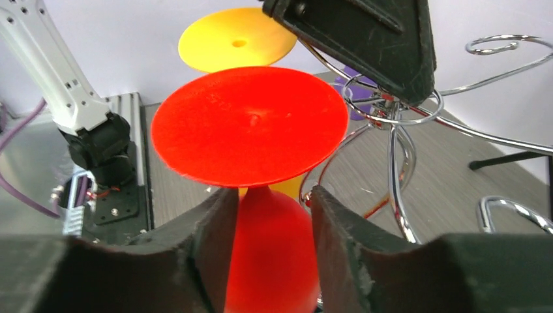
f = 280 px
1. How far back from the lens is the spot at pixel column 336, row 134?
104 millimetres.
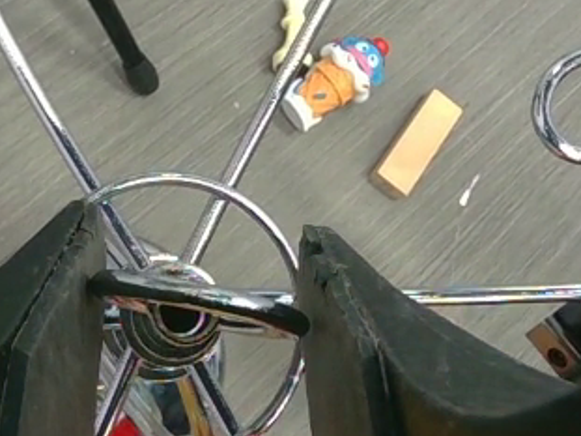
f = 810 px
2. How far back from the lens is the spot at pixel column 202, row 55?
512 millimetres.
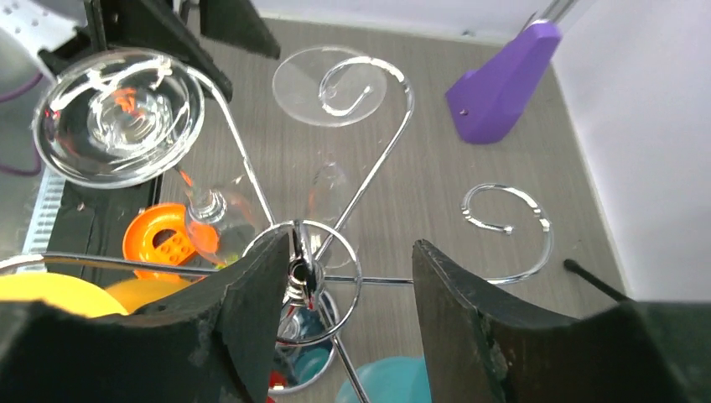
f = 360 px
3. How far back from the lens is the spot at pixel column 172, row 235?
447 millimetres.
